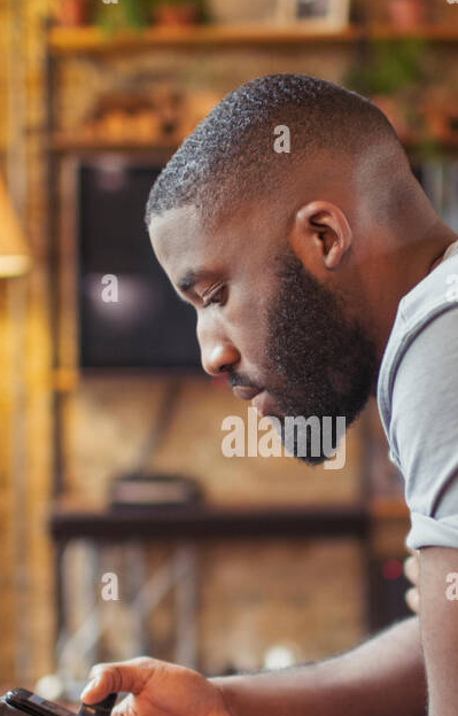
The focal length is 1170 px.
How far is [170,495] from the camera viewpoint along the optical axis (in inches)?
148

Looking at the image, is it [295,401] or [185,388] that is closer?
[295,401]

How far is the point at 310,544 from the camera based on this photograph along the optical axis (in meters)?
4.06

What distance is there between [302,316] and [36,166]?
3.21 m

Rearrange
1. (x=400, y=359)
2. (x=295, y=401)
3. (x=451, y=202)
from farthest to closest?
(x=451, y=202) → (x=295, y=401) → (x=400, y=359)

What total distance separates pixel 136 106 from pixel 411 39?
932 mm

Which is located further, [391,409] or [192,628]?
[192,628]

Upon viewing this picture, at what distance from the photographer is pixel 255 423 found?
159 inches

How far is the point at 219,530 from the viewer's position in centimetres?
368

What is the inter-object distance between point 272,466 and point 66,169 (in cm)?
125

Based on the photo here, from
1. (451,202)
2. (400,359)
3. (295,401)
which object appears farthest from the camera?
(451,202)

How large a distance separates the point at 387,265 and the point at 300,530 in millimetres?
2673

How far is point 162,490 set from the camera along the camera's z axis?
12.4ft

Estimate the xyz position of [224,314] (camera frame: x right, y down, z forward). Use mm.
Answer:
(-4, -40, 1140)

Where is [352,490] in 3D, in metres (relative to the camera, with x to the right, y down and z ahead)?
(0.43, 0.46, 4.05)

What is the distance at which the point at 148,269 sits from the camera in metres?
3.92

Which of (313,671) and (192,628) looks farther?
(192,628)

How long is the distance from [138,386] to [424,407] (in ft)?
10.7

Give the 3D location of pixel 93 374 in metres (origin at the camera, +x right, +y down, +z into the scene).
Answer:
(-0.45, 0.06, 3.90)

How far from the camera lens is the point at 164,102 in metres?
3.98

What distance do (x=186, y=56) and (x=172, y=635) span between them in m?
2.00

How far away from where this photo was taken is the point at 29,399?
4.13 m

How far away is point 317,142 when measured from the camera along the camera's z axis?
45.3 inches
